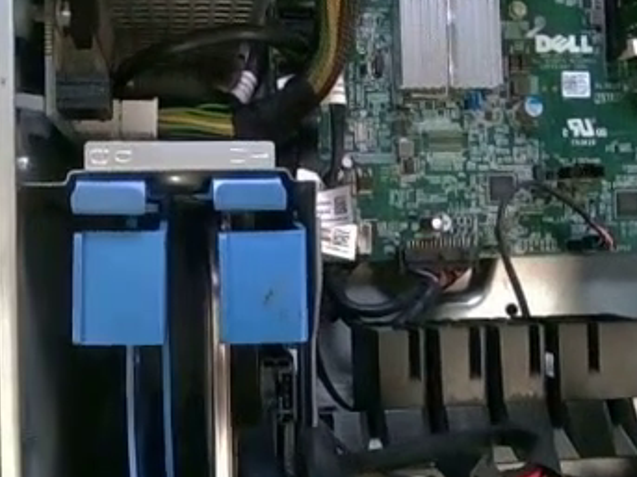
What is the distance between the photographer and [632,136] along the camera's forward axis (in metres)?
0.344

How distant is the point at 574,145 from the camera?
339mm

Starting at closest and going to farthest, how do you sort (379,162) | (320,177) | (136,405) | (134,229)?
(134,229)
(136,405)
(320,177)
(379,162)

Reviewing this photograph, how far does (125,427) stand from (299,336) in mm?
66

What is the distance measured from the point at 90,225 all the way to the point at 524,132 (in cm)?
22.2

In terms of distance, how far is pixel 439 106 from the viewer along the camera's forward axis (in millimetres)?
327

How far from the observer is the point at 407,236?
1.064 ft

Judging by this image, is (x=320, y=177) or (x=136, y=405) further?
(x=320, y=177)

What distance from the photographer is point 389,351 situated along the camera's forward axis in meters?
0.244

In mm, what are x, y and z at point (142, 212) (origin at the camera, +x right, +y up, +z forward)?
(-40, 6, 164)

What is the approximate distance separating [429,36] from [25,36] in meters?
0.194

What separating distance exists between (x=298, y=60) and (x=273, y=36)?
0.095 ft

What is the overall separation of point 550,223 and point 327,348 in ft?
0.371

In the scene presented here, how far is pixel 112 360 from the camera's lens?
0.203 meters

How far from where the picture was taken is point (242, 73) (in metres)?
0.312

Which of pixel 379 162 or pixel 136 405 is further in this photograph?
pixel 379 162

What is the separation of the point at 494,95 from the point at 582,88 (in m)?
0.041

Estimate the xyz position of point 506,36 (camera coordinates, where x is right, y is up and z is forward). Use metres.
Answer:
(0.082, 0.090, 0.333)

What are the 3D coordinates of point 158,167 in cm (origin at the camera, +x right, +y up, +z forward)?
(-3.7, 1.7, 16.8)

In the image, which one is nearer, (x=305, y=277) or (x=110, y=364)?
(x=305, y=277)

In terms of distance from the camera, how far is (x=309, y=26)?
30.4cm

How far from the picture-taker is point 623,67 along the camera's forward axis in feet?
1.127

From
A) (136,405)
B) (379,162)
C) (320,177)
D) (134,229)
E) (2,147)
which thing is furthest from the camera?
(379,162)
